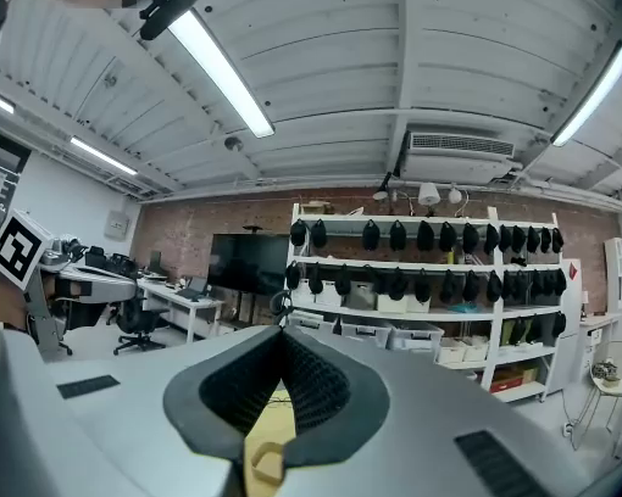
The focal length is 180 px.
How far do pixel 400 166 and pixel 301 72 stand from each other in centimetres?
161.9

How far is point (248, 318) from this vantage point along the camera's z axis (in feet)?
7.76

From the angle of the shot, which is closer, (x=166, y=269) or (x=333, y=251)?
(x=333, y=251)

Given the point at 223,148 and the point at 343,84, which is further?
the point at 223,148

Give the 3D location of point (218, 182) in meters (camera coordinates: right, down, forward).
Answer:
(-1.836, -1.344, 3.283)

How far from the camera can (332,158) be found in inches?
96.73

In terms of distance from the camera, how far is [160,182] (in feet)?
9.58

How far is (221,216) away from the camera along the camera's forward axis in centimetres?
296.1

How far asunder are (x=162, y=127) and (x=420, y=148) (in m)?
3.14

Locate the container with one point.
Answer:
[264,462]

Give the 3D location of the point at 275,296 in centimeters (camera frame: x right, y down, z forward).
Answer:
(-23.4, 32.3, 119.6)

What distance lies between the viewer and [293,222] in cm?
184.3

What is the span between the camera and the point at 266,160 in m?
2.56

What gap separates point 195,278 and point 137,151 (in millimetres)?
2525

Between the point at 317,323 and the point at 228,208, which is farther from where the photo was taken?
the point at 228,208

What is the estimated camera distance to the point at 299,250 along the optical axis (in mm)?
2214

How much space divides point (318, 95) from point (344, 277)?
1.70 m

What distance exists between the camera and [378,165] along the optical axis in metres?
2.48
